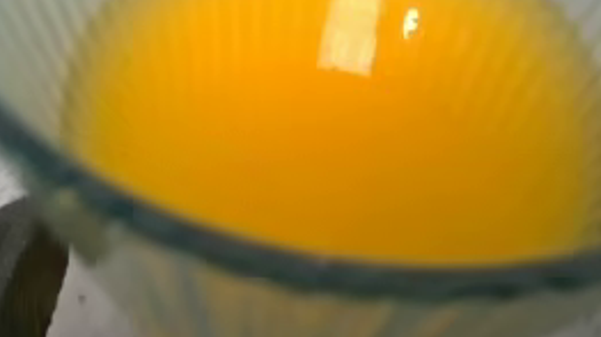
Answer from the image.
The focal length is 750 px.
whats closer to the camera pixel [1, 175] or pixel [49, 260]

Pixel [49, 260].

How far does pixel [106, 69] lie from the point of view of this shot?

10.8 cm.

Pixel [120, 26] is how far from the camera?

11.0 cm.

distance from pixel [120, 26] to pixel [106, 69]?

0.7 cm.

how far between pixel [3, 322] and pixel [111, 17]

4.6 cm.

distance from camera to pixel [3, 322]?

9.4 cm.

